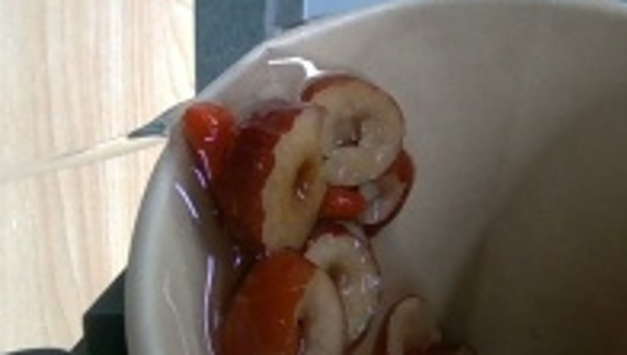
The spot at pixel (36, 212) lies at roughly 0.403 metres from the camera.
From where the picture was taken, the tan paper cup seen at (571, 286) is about 0.122 metres away.
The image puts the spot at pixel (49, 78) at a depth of 0.414 metres.
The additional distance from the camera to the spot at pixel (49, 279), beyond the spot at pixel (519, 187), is 0.294 metres.
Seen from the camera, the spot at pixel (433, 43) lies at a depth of 0.096 metres.
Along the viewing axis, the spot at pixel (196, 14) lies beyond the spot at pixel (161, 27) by 0.982 metres.
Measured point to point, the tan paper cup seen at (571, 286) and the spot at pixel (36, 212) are 0.342 metres apart.
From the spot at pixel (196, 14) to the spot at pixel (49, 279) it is 1.138 metres.
